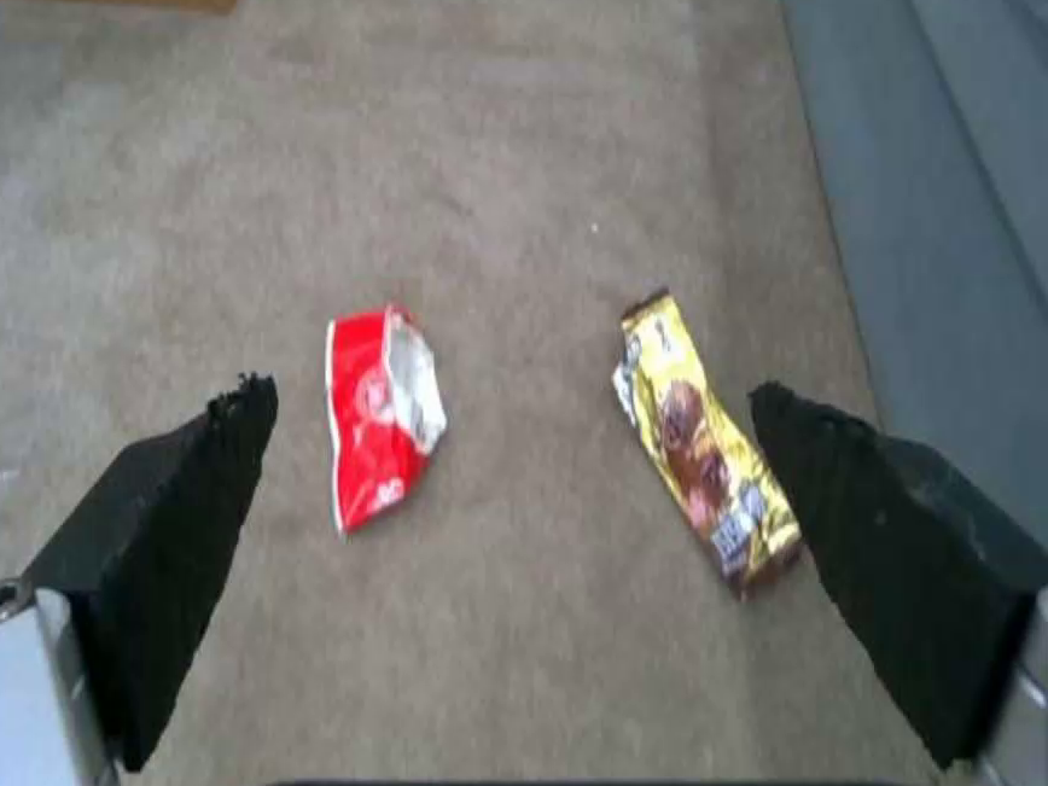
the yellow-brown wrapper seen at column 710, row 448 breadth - 3 inches
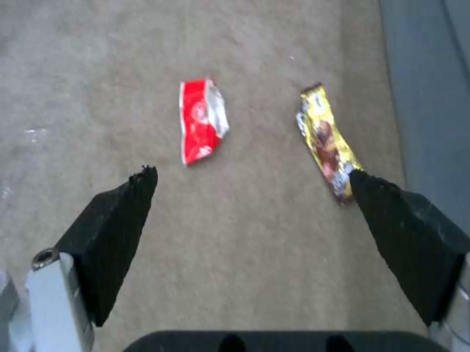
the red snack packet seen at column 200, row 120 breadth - 4 inches
